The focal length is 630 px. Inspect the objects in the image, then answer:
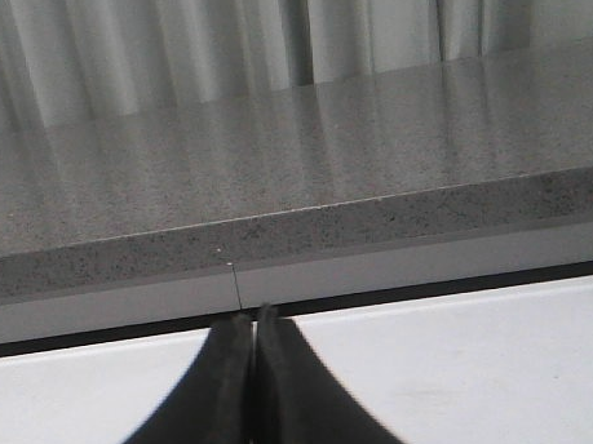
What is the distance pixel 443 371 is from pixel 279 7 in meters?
0.782

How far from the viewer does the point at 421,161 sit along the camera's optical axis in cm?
58.3

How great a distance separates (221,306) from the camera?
1.818 ft

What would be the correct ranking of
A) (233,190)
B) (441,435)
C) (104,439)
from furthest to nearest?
(233,190) > (104,439) > (441,435)

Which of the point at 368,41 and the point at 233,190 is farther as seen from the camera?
the point at 368,41

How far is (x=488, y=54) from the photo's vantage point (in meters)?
1.104

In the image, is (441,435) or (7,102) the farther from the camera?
(7,102)

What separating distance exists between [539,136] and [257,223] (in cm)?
27.6

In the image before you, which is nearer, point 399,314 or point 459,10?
point 399,314

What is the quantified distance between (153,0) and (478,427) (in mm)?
929

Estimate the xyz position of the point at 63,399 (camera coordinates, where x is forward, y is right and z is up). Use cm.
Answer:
(48.1, -17.9, -13.7)

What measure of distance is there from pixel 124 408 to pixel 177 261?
12.6 centimetres

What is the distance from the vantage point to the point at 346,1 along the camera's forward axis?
1088 mm

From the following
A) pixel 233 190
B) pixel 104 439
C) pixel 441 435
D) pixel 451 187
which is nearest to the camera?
pixel 441 435

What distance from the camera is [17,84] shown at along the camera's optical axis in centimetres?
111.0

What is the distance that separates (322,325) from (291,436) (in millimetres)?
456

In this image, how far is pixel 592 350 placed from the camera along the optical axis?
44.8 cm

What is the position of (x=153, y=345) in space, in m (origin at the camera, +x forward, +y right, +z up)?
(0.538, -0.123, -0.106)

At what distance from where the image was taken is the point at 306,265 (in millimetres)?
536

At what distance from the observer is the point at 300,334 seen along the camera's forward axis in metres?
0.111

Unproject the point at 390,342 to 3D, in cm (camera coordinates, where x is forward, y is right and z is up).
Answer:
(49.4, 7.2, -9.2)

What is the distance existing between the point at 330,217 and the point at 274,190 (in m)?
0.078

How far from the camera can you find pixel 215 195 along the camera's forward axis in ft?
1.915
